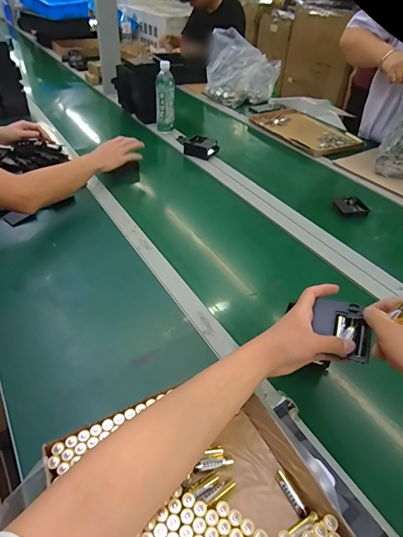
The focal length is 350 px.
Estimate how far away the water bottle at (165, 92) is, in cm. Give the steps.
Endpoints: (165, 60), (165, 132)
Physical span ≈ 25.4 cm
Span in the image = 132 - 60 = 72 px
Distance from the camera = focal length · physical span / span in the image = 350 · 25.4 / 72 = 123.5 cm
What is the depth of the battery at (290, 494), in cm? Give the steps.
Endpoints: (277, 472), (306, 517)
Physical span ≈ 6.2 cm
Span in the image = √((306 - 277)² + (517 - 472)²) = 54 px
Distance from the camera = focal length · physical span / span in the image = 350 · 6.2 / 54 = 40.2 cm
